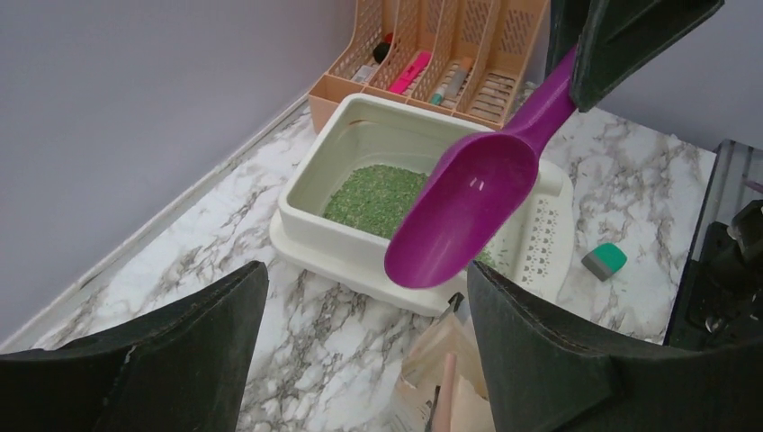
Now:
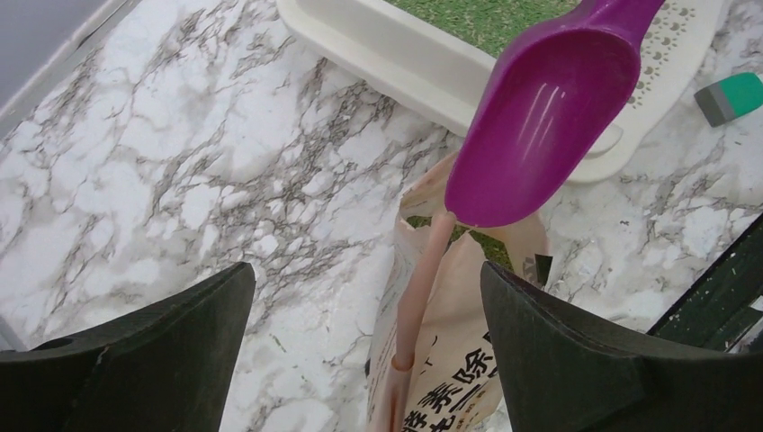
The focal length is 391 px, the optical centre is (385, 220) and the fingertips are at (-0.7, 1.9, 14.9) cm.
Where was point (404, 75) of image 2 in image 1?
[374, 276]
